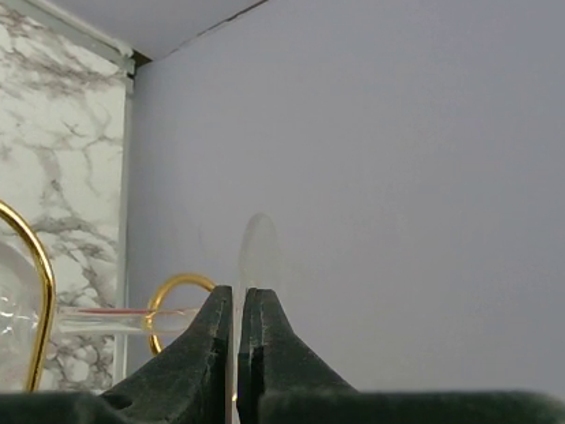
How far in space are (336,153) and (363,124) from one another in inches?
1.48

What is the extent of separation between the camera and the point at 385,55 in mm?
522

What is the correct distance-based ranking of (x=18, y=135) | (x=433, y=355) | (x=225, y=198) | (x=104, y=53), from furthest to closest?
(x=104, y=53)
(x=225, y=198)
(x=18, y=135)
(x=433, y=355)

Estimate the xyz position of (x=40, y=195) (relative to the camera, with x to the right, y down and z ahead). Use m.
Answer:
(-0.243, -0.016, 0.530)

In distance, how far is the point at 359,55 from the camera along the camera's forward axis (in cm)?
53.8

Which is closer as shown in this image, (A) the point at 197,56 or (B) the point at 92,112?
(B) the point at 92,112

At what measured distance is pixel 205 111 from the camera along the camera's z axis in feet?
2.124

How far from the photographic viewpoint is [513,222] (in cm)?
42.1

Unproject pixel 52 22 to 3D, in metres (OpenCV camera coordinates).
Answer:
(-0.255, -0.210, 0.591)

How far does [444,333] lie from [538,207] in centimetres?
12.2

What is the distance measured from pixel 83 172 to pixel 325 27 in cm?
30.2

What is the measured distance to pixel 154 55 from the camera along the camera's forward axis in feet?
2.342

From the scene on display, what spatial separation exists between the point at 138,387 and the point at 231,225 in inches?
20.01

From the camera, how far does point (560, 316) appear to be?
1.271 ft

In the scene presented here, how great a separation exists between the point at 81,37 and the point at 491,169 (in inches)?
18.67

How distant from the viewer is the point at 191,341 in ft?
0.329

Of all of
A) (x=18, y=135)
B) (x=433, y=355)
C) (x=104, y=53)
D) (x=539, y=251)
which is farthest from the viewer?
(x=104, y=53)

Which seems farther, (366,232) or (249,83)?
(249,83)

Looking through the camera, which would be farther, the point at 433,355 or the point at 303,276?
the point at 303,276

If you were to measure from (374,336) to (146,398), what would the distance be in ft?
1.359

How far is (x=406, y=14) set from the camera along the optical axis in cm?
51.9

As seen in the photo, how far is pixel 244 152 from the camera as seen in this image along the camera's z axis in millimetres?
598

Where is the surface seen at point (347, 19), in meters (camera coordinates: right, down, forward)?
(0.066, -0.197, 0.557)
